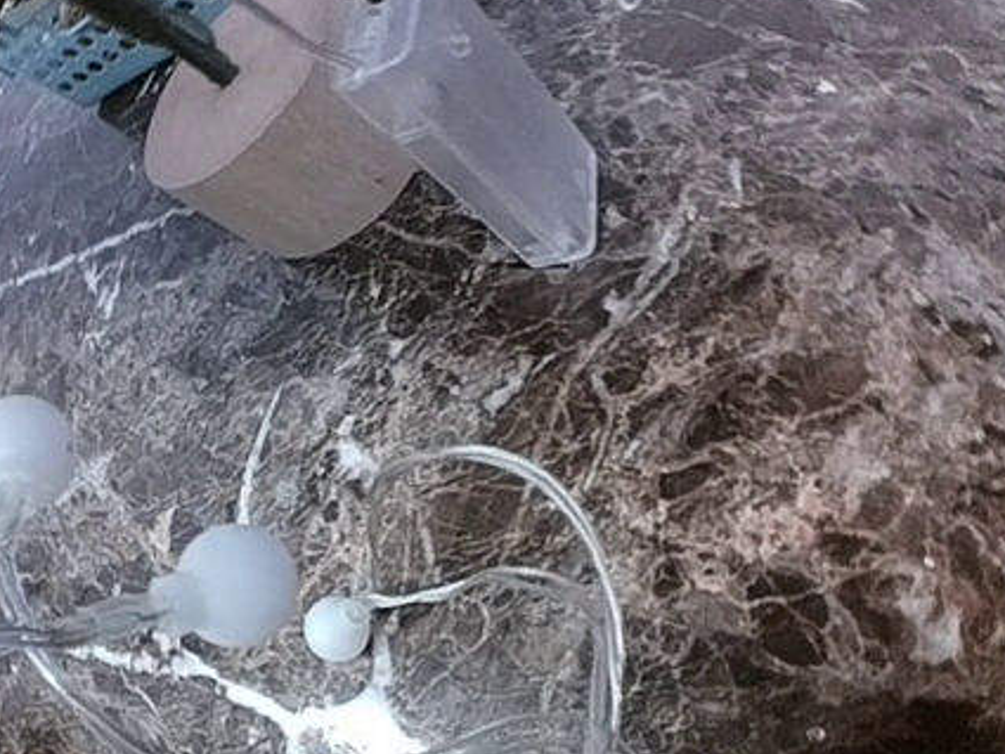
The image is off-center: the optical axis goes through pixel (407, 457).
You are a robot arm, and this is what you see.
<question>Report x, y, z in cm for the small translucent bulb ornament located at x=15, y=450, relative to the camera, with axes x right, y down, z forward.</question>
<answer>-4.9, -0.1, 9.4</answer>
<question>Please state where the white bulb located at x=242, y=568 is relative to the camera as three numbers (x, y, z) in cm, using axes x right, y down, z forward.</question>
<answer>-2.0, 1.3, 9.6</answer>
